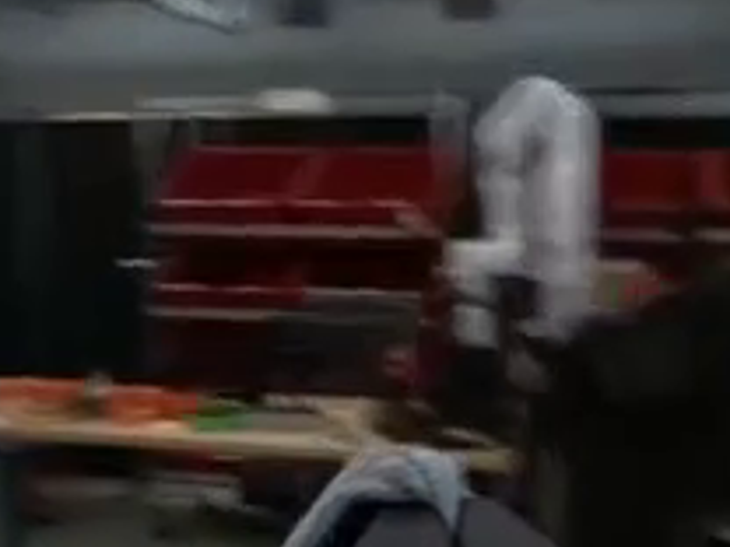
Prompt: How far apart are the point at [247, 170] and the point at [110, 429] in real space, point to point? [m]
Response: Looks like 1.17 m.

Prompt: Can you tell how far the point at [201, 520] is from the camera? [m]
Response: Depth: 4.44 m.

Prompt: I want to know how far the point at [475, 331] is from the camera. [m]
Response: It's 2.49 m away.

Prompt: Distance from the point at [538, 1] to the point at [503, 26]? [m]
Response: Estimated: 0.17 m.

